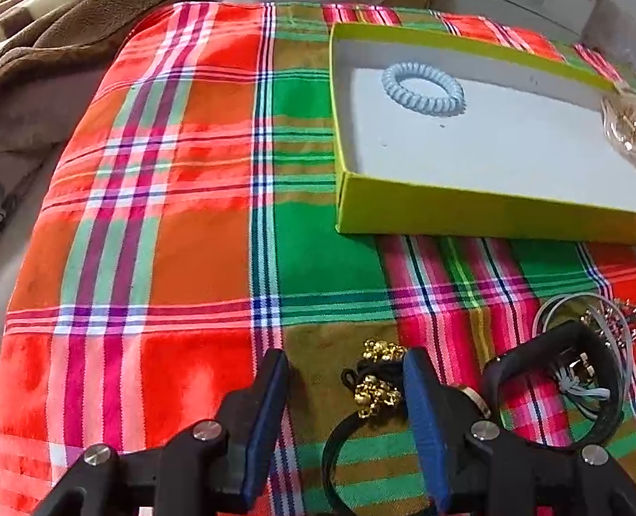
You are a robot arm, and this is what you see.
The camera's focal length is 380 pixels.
What is the distance between point 43,96 and point 140,45, measured point to point? In cm, please. 12.1 cm.
Please tell me the depth of point 43,96 as seen from the camera. In cm, please. 27.0 cm.
Along the viewing direction, how far away is point 81,63? In cm, please. 28.3 cm.
Is point 286,96 at a shallower depth than point 570,257? Return a boolean. False
depth of point 175,135
In cm, please. 18.8 cm.
Pick the farther one: point 59,170 or point 140,45. Point 140,45.
How far is point 59,170 from point 570,257? In cm, please. 28.4 cm.
